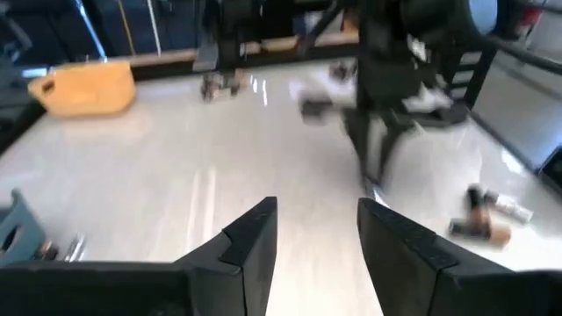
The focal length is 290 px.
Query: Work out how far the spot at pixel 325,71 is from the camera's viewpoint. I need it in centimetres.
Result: It's about 57.6 centimetres away.
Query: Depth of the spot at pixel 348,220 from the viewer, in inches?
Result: The camera is 11.8 inches from the spot at pixel 348,220.
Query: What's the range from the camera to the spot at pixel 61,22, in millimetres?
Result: Looks like 2355 millimetres.
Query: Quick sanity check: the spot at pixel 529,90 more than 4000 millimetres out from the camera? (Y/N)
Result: N.
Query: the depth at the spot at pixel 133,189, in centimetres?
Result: The depth is 35.7 centimetres.
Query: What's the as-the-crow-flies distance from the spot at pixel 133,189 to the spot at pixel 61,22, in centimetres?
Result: Approximately 286.2 centimetres.
